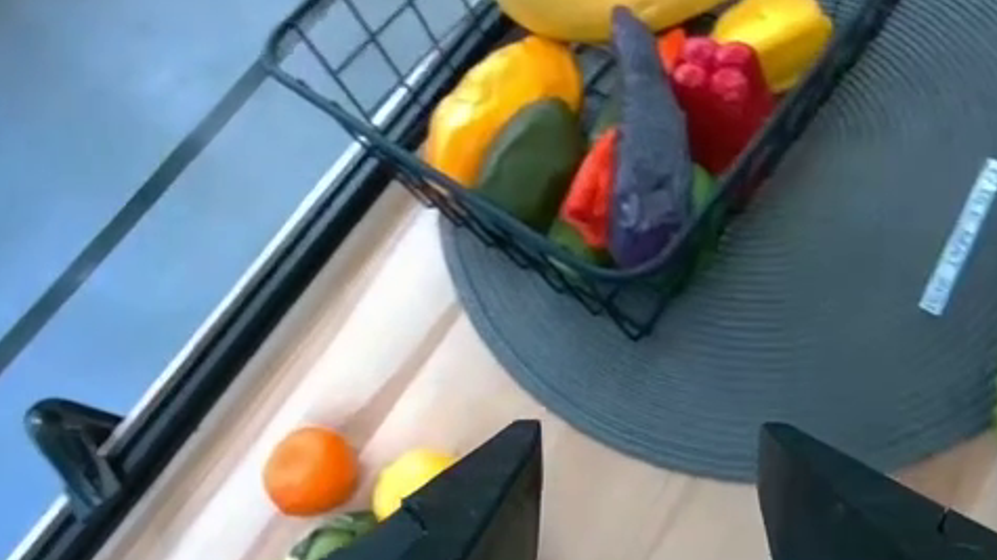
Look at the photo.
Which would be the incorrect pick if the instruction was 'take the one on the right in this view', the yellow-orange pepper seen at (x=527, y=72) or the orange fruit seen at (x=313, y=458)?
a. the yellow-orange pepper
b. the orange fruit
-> b. the orange fruit
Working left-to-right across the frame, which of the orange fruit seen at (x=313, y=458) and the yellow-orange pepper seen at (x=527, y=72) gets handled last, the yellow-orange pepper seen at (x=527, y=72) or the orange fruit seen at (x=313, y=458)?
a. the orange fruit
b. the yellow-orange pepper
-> b. the yellow-orange pepper
